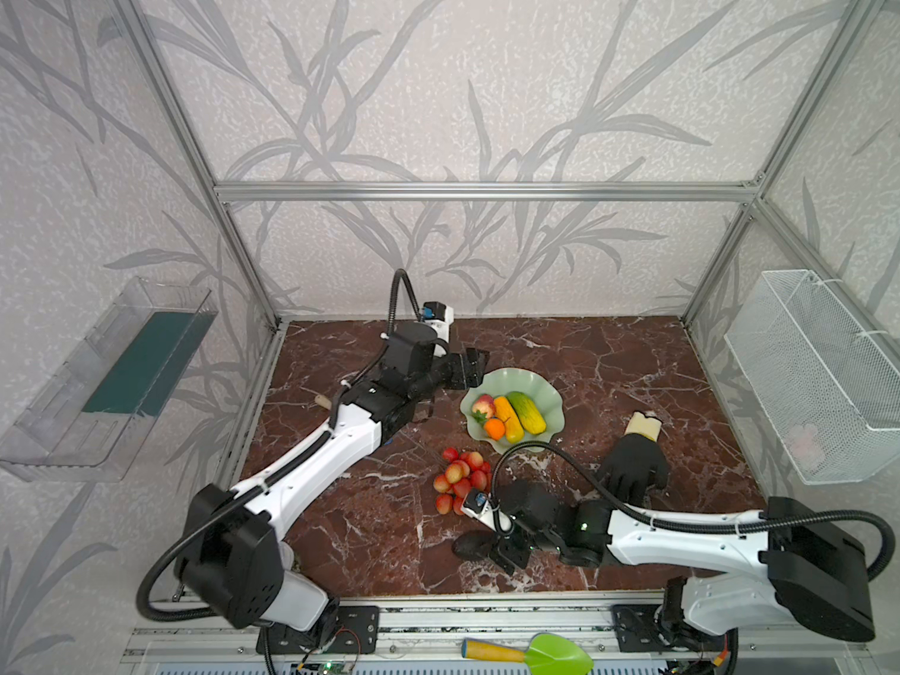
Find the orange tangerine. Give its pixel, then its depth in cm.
(494, 428), 97.5 cm
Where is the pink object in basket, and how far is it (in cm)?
(805, 446), 74.8 cm
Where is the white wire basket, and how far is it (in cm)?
(859, 423), 61.0 cm
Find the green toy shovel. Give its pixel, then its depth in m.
(553, 660), 0.725 m
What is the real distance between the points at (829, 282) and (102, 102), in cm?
125.7
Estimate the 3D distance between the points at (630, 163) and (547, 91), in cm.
24.5
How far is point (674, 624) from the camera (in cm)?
65.9
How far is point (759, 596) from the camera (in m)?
0.515
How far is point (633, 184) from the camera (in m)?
0.977
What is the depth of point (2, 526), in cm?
54.8
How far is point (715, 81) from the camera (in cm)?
82.3
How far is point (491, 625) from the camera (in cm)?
77.1
